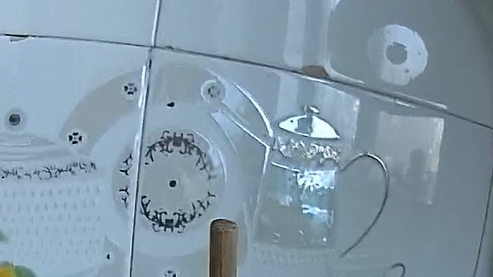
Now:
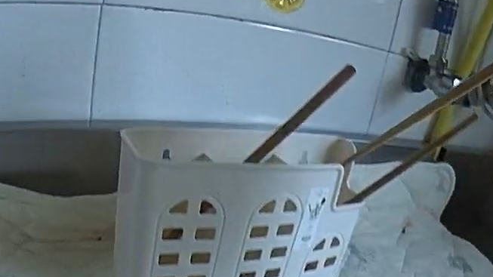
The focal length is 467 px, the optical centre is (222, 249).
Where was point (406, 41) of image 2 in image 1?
out of view
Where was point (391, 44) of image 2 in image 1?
out of view
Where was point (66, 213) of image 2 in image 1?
out of view
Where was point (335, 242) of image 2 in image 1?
out of view
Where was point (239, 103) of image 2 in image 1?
out of view
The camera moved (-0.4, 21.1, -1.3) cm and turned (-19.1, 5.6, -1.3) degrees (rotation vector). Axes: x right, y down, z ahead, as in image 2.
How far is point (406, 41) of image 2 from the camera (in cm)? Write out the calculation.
Same point in image 1: out of view, so can't triangulate
Estimated depth ≈ 49.3 cm
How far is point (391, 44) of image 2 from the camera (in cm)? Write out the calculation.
Same point in image 1: out of view, so can't triangulate
Estimated depth ≈ 48.7 cm
